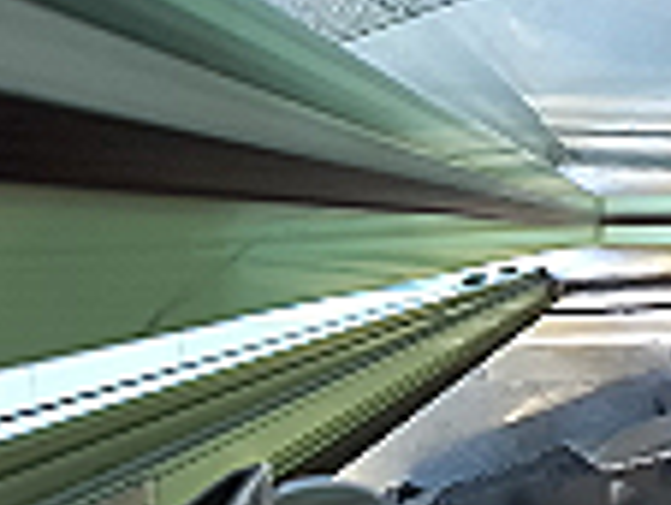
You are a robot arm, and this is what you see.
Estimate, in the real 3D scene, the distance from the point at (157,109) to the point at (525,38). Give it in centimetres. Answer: 102.5 cm
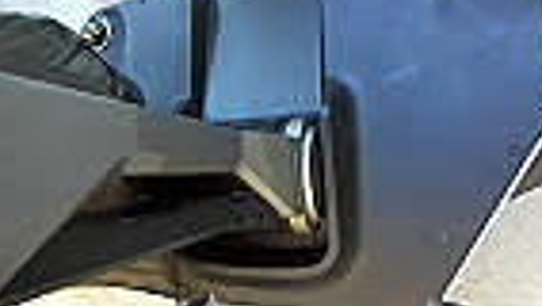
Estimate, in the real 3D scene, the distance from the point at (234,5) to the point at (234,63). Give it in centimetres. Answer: 9.2 cm
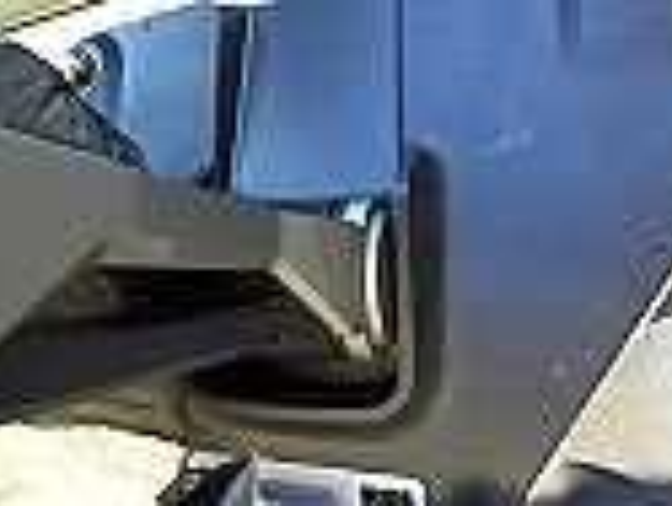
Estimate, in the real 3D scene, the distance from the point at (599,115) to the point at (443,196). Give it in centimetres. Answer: 12.8 cm
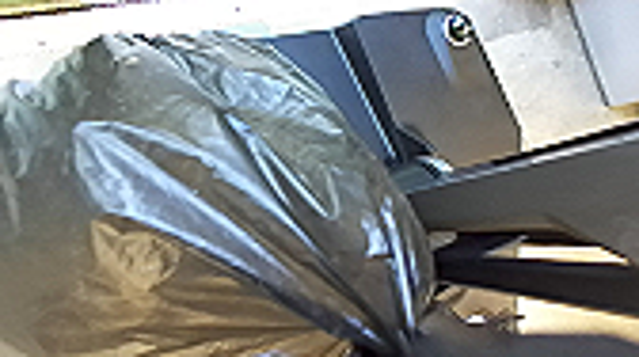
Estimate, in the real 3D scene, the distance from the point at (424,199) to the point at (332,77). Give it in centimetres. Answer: 35.4 cm
